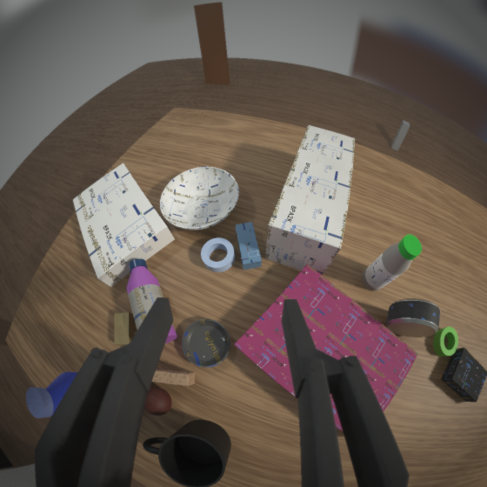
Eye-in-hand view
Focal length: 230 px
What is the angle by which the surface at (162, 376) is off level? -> 1°.
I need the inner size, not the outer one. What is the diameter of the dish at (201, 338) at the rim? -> 2.6 inches.
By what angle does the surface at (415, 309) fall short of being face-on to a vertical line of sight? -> 34°.
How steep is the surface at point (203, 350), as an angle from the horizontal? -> 0°.
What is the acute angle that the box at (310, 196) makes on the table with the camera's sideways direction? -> 68°.
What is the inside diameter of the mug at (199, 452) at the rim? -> 2.9 inches.
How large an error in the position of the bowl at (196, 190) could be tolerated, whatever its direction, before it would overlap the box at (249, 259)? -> 0.7 inches.
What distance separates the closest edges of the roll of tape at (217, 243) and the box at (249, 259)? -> 0.4 inches.
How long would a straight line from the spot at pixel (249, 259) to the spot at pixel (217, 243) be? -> 2.3 inches.
